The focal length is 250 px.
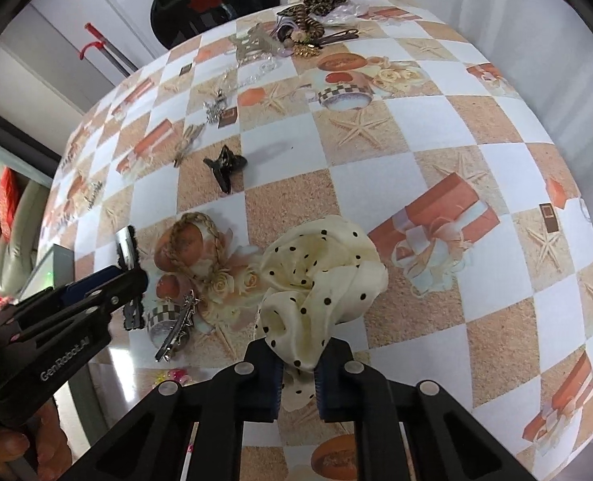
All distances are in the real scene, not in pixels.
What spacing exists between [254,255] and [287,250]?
0.220 feet

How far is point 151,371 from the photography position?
0.162m

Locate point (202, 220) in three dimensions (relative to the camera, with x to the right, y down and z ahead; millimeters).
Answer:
(-73, -16, 184)

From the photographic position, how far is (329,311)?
0.086 meters

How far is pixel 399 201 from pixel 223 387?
15.2cm

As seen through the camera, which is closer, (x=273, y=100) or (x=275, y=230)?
(x=275, y=230)

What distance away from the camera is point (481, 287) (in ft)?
0.424

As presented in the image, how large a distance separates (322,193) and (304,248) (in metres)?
0.078

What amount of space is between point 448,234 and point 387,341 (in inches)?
3.20

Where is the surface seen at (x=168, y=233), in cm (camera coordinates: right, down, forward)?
(-11.0, -0.8, 19.5)

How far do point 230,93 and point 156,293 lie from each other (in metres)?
0.217

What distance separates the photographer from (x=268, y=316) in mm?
92

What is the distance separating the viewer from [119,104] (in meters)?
0.312

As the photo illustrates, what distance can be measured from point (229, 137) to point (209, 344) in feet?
0.579

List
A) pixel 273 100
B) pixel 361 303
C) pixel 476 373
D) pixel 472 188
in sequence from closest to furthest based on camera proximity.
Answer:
1. pixel 361 303
2. pixel 476 373
3. pixel 472 188
4. pixel 273 100

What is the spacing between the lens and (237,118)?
21.7 centimetres

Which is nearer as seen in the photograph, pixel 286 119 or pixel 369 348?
pixel 369 348

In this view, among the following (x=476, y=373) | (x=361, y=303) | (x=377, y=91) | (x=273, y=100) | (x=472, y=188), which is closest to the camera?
(x=361, y=303)

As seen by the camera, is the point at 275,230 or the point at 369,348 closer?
the point at 369,348

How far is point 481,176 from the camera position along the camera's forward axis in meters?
0.150

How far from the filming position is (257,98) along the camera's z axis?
0.723 ft

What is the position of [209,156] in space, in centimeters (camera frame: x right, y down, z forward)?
(-7.9, -7.8, 21.0)

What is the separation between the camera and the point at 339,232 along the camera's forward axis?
0.106m
